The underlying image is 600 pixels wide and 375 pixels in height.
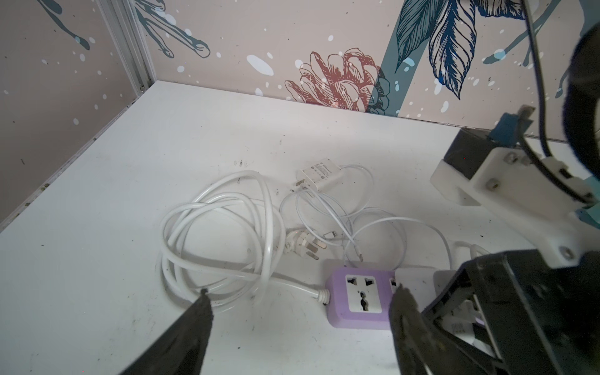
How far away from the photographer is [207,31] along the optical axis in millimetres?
449

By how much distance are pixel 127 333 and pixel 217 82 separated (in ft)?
1.600

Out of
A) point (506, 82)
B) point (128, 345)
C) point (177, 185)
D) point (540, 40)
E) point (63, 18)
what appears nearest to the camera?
point (128, 345)

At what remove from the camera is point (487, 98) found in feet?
1.750

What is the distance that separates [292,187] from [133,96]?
45.6 centimetres

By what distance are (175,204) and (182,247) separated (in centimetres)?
6.4

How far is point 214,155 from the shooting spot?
1.169 ft

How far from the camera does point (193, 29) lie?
1.466ft

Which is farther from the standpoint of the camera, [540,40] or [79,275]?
[540,40]

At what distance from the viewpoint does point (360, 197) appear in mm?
341

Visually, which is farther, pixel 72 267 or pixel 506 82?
pixel 506 82

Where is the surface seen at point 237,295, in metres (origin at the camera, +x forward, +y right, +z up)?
(0.227, -0.066, -0.114)

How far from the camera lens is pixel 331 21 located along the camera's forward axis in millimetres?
437

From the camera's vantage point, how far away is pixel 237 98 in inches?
18.70

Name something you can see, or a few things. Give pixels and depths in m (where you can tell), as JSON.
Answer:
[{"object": "thick white cable coil", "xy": [220, 233]}, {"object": "three-pin plug", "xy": [303, 247], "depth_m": 0.269}]

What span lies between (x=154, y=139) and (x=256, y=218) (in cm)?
23.3

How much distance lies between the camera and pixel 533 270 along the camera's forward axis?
0.102 m

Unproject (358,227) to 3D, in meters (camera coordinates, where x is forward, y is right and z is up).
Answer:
(0.305, 0.087, -0.060)
